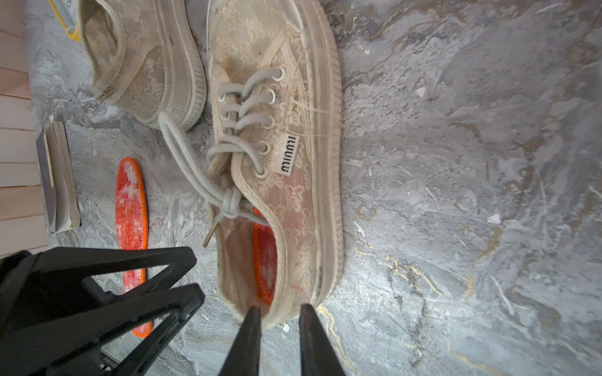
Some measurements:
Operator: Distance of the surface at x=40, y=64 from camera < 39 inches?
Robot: yes
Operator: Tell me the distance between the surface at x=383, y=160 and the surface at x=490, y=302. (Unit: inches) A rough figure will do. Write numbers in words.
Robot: four inches
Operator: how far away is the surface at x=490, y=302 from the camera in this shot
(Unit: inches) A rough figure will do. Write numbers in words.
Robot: six inches
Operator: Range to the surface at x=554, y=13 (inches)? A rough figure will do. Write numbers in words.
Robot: five inches
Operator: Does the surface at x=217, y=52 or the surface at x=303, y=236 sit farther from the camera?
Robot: the surface at x=217, y=52
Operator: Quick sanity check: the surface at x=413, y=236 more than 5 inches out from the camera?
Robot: yes
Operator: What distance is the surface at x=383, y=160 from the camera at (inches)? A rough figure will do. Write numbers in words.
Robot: seven inches
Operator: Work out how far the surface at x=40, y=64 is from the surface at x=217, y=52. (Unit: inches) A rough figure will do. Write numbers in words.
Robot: twenty-one inches
